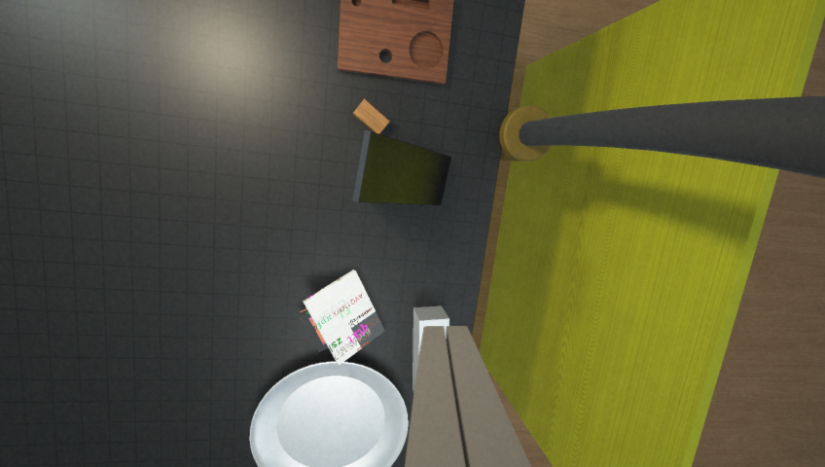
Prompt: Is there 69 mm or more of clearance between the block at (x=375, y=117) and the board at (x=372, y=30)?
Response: No

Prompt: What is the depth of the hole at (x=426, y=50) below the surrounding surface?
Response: About 9 mm

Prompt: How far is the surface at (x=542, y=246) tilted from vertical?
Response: About 0°

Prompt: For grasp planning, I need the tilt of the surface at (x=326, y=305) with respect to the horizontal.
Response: About 24°

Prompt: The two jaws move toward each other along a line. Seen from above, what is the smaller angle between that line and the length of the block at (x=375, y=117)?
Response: About 40°

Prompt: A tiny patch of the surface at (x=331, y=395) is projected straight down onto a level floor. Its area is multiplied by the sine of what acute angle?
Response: About 90°

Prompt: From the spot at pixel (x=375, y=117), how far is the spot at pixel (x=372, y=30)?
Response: About 122 mm

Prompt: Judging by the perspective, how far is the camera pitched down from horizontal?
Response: About 74°

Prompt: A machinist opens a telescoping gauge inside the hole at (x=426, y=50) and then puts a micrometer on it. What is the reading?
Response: About 53 mm

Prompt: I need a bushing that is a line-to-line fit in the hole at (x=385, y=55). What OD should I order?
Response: About 20 mm

